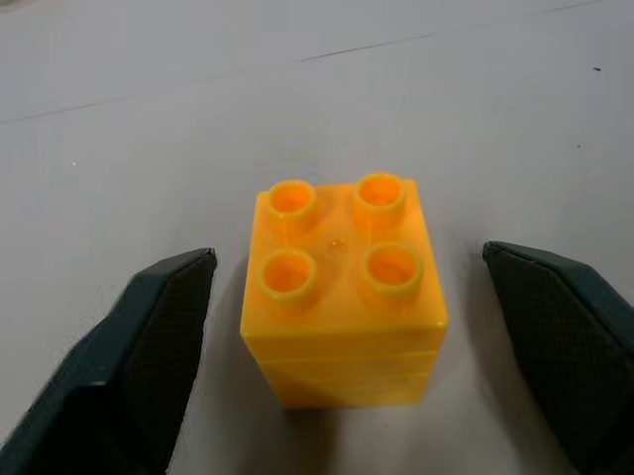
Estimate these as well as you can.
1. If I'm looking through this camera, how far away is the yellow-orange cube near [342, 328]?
The yellow-orange cube near [342, 328] sits about 6.4 centimeters away.
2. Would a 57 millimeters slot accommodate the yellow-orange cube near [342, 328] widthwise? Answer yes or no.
yes
